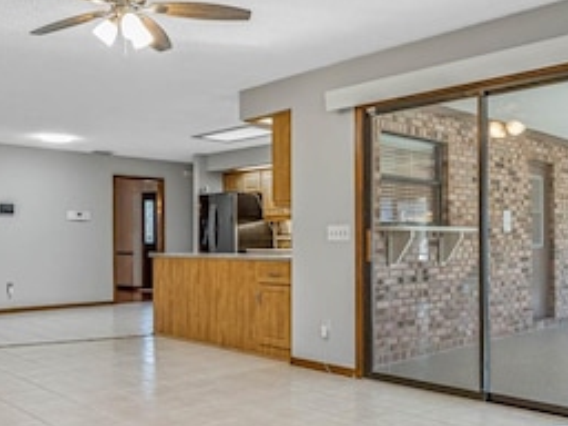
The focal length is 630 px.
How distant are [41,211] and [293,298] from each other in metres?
5.34

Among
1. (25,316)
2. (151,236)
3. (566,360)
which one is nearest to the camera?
(566,360)

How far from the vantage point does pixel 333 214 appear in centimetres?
508

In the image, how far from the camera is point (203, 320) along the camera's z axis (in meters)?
6.42

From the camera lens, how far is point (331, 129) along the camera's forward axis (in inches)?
202

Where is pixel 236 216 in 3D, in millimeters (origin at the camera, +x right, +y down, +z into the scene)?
(-629, 57, 8064)

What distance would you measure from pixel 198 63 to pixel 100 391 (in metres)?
2.59

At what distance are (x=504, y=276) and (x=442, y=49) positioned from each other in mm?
1616

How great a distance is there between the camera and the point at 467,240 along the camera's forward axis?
179 inches

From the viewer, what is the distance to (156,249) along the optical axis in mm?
10863

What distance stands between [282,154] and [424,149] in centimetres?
126

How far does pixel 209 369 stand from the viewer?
5.08 meters

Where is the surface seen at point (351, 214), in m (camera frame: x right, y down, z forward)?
(0.51, 0.02, 4.93)

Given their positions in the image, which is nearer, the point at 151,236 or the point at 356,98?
the point at 356,98

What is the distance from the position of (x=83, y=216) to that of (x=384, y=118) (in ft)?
20.1

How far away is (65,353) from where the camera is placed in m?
5.62

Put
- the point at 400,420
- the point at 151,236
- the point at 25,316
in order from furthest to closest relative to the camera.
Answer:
the point at 151,236, the point at 25,316, the point at 400,420

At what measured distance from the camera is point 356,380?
4749mm

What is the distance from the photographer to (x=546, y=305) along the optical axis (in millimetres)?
4778

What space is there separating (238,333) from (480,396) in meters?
2.52

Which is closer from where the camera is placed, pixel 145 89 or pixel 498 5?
pixel 498 5

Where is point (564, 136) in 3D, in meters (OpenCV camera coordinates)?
(1.77, -0.48, 4.12)

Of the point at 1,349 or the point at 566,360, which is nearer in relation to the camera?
the point at 566,360
